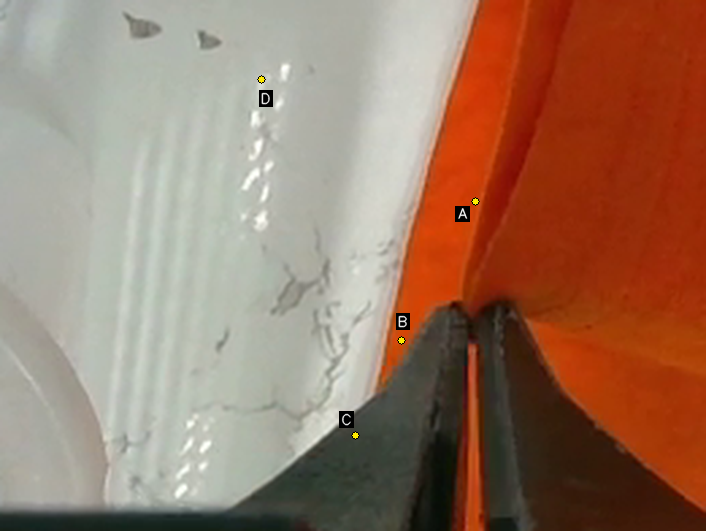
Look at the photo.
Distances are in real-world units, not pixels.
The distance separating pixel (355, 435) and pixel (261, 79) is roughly 13.4 centimeters.
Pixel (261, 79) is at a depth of 21.9 centimeters.
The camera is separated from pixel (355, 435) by 9.8 centimeters.
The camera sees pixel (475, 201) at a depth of 22.4 centimeters.
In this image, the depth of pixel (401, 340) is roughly 24.5 centimeters.
